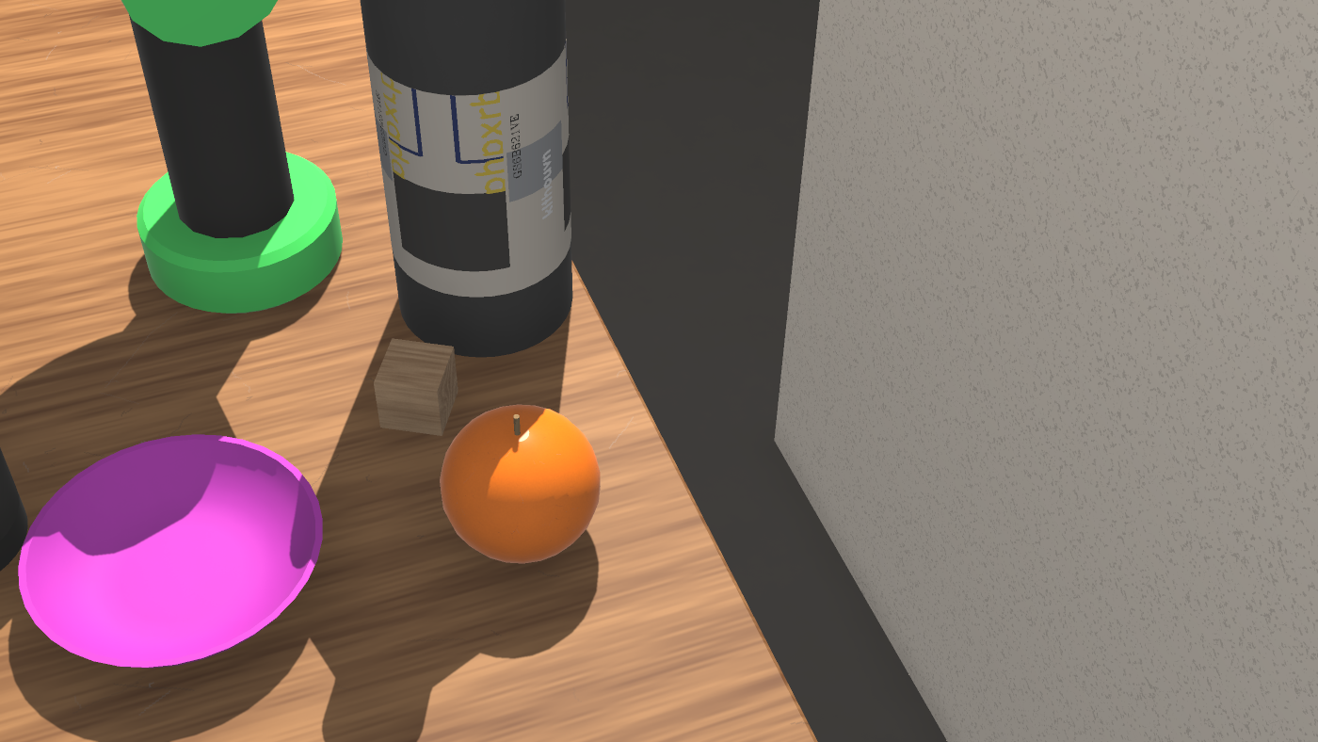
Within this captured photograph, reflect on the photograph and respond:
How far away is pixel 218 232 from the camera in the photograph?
79.0 centimetres

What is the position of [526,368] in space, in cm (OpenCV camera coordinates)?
(-6.4, -0.1, 78.2)

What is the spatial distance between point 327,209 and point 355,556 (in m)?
0.202

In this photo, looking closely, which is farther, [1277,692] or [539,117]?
[1277,692]

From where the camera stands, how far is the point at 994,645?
1263mm

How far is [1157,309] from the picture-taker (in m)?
0.938

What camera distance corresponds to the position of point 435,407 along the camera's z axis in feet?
2.414

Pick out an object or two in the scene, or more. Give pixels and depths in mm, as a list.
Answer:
- cube (416, 387): 730 mm

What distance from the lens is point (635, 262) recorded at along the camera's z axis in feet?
6.050

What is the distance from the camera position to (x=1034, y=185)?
103.7cm

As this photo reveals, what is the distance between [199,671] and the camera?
2.147 ft

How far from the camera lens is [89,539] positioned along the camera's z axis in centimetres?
69.1

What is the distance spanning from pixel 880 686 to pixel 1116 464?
0.483m

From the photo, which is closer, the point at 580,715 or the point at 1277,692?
the point at 580,715

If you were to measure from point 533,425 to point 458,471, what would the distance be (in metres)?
0.036

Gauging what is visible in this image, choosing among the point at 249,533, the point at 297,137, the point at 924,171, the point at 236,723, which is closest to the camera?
the point at 236,723

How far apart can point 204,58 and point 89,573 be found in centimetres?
23.3

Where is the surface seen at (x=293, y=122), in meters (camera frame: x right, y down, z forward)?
(-0.210, -0.142, 0.919)
